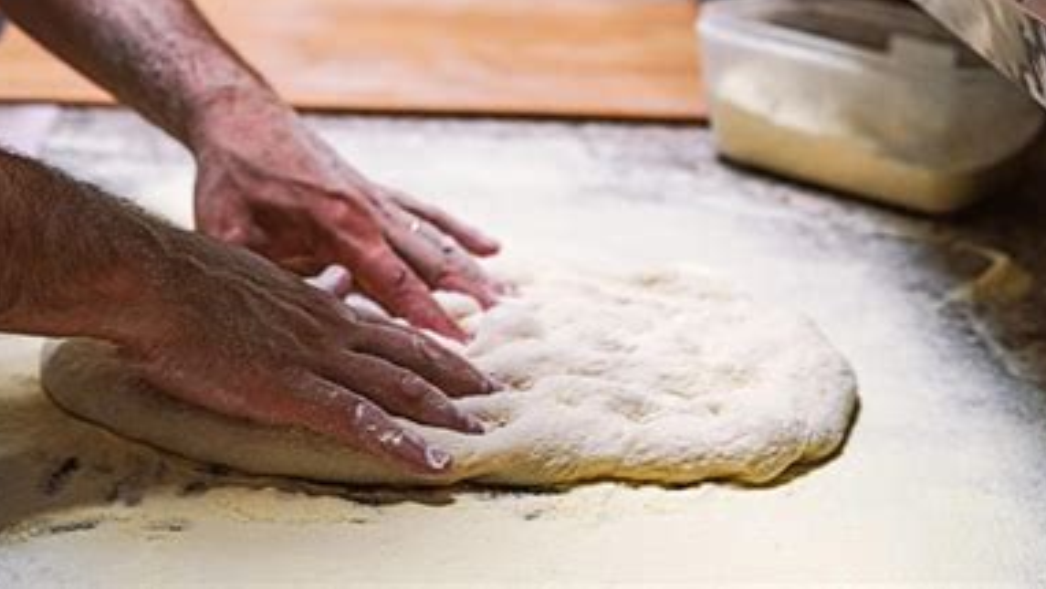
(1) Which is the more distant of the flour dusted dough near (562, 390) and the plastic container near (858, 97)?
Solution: It's the plastic container.
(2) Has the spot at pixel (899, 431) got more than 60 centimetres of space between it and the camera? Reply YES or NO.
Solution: YES.
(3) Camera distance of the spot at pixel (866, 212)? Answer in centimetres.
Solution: 167.3 centimetres or so.
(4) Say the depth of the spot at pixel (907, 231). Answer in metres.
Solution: That's 1.645 metres.
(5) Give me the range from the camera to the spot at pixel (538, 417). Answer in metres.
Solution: The camera is 1.283 metres from the spot at pixel (538, 417).
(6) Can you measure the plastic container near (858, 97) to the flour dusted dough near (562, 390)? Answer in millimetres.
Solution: My estimate is 432 millimetres.
